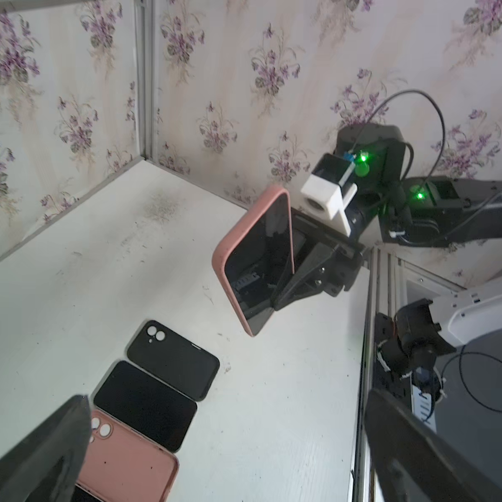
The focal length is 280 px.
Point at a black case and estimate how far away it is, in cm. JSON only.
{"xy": [142, 401], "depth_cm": 43.4}
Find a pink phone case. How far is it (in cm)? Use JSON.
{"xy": [276, 190], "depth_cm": 19.0}
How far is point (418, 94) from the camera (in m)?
0.572
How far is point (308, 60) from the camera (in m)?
0.612
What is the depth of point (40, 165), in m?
0.593
